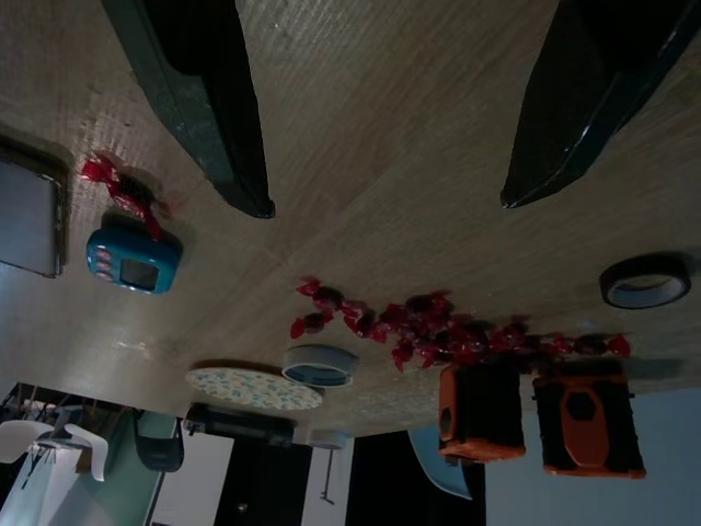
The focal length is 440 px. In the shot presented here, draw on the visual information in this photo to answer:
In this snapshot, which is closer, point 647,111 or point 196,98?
point 196,98

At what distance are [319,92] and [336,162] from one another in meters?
0.041

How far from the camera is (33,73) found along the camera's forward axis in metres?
0.187

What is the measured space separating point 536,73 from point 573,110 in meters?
0.020

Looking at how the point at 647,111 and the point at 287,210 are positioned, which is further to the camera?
the point at 287,210

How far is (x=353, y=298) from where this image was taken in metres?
0.341

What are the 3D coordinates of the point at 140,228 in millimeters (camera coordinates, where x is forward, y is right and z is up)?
(285, -137, 26)

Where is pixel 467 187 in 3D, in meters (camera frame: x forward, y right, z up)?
(0.218, 0.058, 0.040)

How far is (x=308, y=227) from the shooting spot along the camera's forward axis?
262mm

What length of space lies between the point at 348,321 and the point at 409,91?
217 mm

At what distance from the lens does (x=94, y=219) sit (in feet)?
0.925

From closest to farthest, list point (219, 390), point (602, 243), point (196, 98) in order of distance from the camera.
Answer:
point (196, 98) → point (602, 243) → point (219, 390)

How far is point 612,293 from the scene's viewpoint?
0.273 meters

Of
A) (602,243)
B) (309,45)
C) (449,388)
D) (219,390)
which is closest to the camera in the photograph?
(309,45)

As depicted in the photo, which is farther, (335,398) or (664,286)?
(335,398)

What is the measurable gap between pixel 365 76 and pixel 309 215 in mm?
98

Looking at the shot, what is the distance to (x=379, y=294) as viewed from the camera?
331mm

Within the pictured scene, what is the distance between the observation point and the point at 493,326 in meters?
0.359

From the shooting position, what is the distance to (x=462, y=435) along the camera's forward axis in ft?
1.269

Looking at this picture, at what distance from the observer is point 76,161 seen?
234mm

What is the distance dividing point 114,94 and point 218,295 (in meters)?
0.199

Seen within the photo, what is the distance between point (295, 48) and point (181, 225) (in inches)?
6.05

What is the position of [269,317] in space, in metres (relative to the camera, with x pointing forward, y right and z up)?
(0.393, -0.072, -0.044)
